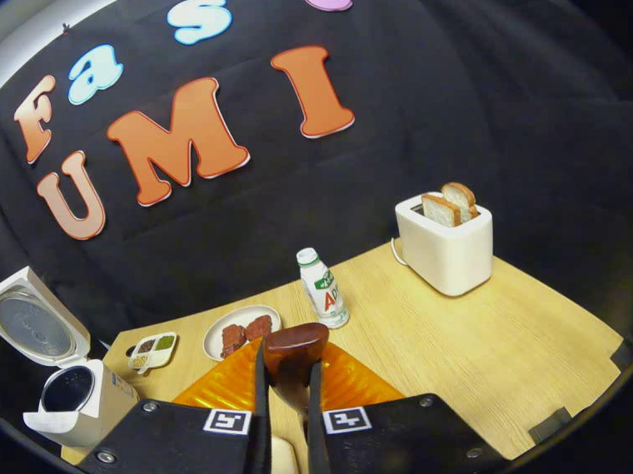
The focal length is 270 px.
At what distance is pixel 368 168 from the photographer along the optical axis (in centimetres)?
76.4

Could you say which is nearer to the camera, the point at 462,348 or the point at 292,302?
the point at 462,348

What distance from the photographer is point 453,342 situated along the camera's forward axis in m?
0.379

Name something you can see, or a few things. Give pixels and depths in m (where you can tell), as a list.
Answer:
- open rice cooker (77, 402)
- wooden table (498, 340)
- small bottle (322, 290): 0.480 m
- small sectioned dish (152, 350): 0.580 m
- rice container (281, 461)
- dark wooden spoon (294, 347): 0.109 m

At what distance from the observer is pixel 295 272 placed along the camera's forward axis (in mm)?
863

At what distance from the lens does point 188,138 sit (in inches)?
24.80

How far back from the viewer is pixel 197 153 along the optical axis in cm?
65.4

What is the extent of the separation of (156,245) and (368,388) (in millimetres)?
835

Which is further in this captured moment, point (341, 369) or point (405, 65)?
point (405, 65)

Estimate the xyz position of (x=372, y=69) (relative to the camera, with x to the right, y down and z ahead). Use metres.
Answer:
(0.186, -0.558, 0.642)

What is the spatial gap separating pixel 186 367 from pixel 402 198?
81.3cm

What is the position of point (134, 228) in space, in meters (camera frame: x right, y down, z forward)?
(-0.568, -0.023, 0.705)

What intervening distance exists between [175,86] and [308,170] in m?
0.486

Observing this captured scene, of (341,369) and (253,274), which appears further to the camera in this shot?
(253,274)

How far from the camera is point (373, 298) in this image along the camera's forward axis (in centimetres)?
57.8

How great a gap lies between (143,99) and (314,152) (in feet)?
1.778

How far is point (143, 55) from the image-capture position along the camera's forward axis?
49.0 centimetres

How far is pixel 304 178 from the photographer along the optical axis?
0.746 m
